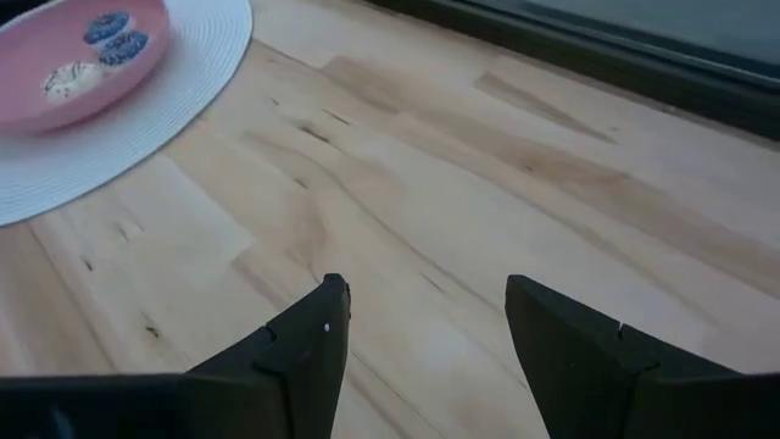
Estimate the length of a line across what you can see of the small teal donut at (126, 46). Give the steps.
True size ≈ 4.4 cm
Opposite edges: (101, 63), (144, 34)
Size in the image = √((144 - 101)² + (63 - 34)²) = 52 px
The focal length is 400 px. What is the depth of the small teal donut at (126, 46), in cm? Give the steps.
Depth = focal length × true size / size in the image = 400 × 4.4 / 52 = 33.8 cm
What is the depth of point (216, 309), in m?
0.214
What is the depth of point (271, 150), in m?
0.276
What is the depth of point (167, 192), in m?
0.270
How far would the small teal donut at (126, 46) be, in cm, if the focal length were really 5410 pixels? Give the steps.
Depth = focal length × true size / size in the image = 5410 × 4.4 / 52 = 457.8 cm
